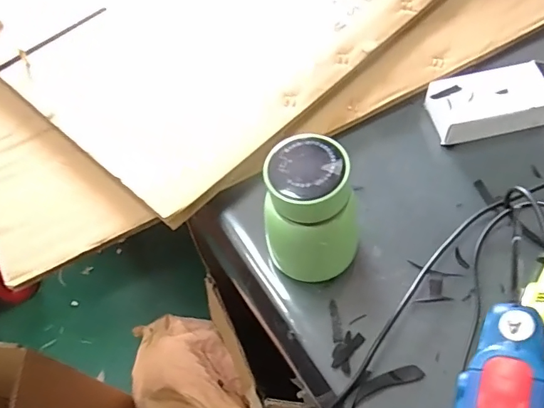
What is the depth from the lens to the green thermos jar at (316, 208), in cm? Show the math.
Opposite edges: (309, 134), (312, 283)
True size across the view ≈ 12.5 cm
Size in the image = sqrt((312 - 309)^2 + (283 - 134)^2) = 149 px
Focal length ≈ 460 px
Depth = focal length * true size / size in the image = 460 * 12.5 / 149 = 38.6 cm
